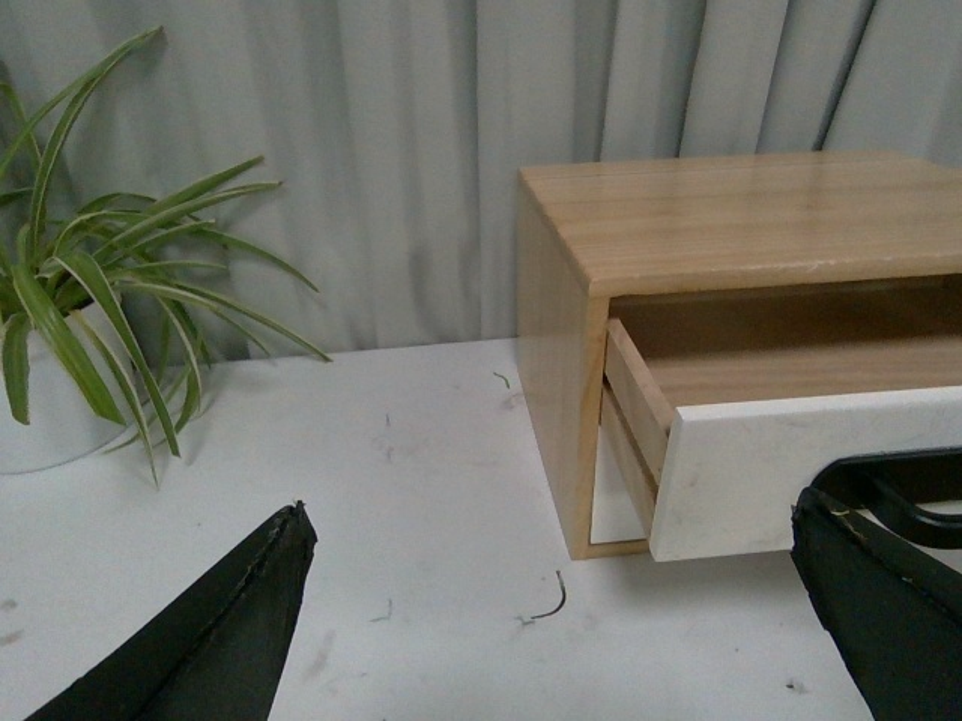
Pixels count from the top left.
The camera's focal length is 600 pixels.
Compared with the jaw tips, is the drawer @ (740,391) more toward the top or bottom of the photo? The drawer @ (740,391) is nearer the top of the photo than the jaw tips.
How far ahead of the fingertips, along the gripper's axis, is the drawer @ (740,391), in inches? In the gripper's forward direction, the gap from the tips to the drawer @ (740,391) measures 8.0in.
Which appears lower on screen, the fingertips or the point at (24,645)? In the image, the point at (24,645) appears lower than the fingertips.
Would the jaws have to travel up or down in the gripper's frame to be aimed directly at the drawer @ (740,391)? In gripper coordinates, the vertical direction toward the drawer @ (740,391) is down.
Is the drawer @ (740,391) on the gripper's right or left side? The lateral correction needed for the drawer @ (740,391) is to the right.
